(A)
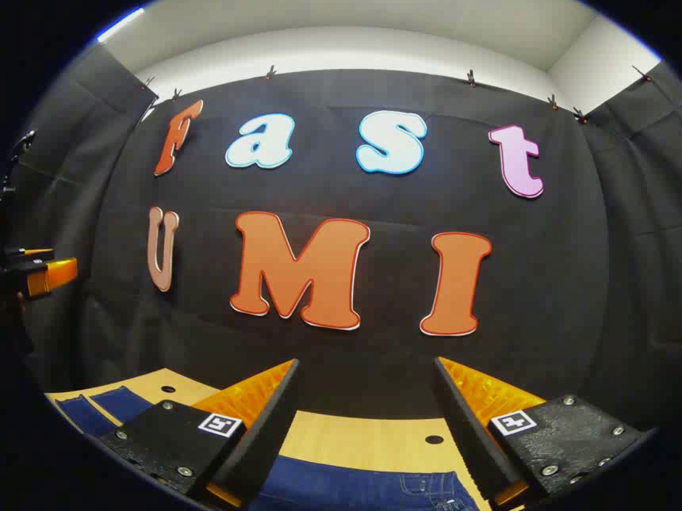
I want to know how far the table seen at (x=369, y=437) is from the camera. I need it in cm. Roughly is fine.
52
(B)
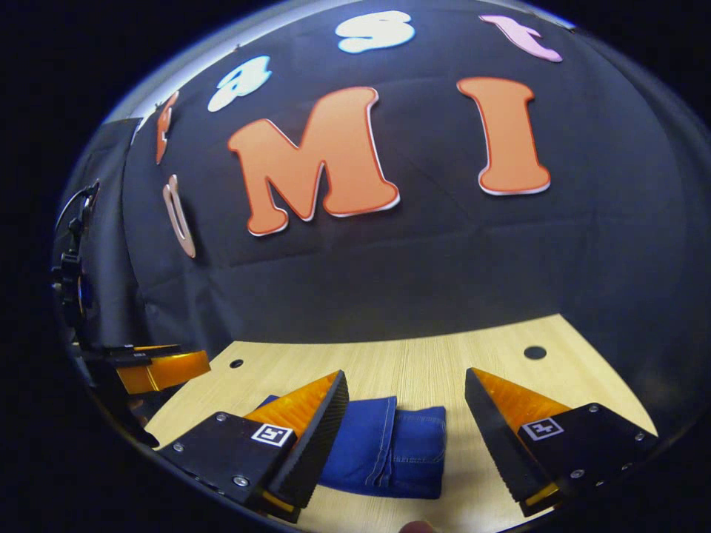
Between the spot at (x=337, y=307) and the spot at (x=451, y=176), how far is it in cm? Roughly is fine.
44
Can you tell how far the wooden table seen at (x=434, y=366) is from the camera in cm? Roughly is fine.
46
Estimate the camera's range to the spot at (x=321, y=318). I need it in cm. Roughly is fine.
64
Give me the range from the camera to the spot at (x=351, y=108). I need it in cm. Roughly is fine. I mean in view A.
60
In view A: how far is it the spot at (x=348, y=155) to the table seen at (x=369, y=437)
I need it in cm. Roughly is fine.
87
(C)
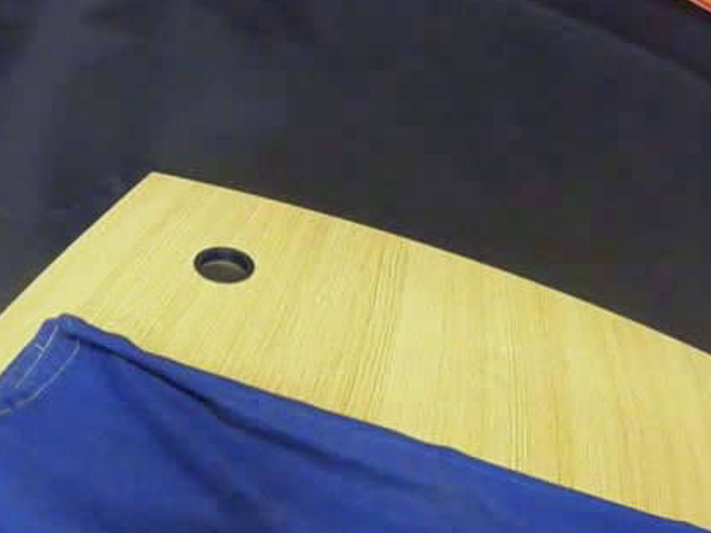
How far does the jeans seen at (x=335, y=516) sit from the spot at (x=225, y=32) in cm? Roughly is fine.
38
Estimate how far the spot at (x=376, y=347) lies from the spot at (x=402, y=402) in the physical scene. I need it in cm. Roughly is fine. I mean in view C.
5
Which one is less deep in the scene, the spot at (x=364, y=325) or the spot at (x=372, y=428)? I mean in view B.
spot at (x=372, y=428)
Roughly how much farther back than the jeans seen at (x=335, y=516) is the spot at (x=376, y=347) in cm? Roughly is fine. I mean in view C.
13
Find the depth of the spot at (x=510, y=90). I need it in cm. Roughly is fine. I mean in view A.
53
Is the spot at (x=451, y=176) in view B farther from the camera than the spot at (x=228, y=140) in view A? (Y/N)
N.
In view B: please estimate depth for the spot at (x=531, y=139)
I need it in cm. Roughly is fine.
30
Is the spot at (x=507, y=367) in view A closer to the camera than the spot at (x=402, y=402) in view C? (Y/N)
N.
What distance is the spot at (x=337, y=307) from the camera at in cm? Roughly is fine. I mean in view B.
60
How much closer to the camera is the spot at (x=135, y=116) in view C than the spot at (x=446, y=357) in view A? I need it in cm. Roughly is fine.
17
